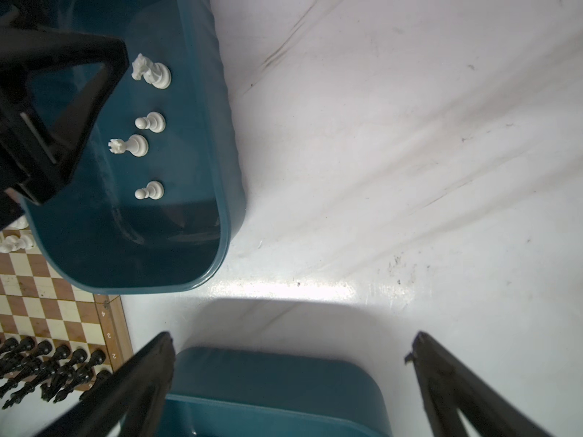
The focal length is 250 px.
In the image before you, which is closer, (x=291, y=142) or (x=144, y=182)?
(x=291, y=142)

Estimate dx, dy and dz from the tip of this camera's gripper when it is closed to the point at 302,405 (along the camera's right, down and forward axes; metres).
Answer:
(0.009, 0.085, 0.093)

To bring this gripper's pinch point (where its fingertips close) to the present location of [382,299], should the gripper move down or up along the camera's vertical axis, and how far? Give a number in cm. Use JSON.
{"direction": "down", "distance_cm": 2.0}

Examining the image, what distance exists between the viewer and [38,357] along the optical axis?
0.308m

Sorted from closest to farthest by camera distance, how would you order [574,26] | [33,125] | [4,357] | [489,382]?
1. [33,125]
2. [574,26]
3. [489,382]
4. [4,357]

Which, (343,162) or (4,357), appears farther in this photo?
(4,357)

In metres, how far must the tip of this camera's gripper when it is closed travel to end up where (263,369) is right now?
0.157

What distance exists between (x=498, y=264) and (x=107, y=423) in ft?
0.796

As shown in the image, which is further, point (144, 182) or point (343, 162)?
point (144, 182)

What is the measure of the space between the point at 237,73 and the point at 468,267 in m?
0.233

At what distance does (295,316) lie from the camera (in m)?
0.239

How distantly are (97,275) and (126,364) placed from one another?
6.34 inches

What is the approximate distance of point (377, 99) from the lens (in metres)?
0.176

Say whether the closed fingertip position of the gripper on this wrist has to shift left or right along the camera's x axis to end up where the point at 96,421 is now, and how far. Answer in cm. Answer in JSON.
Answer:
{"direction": "left", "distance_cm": 4.6}

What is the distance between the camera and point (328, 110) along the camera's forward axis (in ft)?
0.604

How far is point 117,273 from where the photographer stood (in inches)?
7.98

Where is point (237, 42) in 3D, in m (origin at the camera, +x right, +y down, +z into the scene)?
(-0.042, -0.128, 0.184)

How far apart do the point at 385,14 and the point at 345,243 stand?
15.9cm

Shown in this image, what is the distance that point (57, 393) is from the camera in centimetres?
27.0

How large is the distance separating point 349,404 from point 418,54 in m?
0.241

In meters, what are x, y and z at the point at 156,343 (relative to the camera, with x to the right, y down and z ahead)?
(-0.047, 0.041, 0.087)

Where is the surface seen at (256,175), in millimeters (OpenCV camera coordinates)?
(-31, -35, 209)

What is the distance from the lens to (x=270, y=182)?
0.208 m

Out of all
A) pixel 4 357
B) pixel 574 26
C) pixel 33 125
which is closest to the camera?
pixel 33 125

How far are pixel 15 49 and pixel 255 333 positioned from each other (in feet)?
0.807

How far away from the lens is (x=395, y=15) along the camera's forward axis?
160 millimetres

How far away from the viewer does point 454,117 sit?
0.170 m
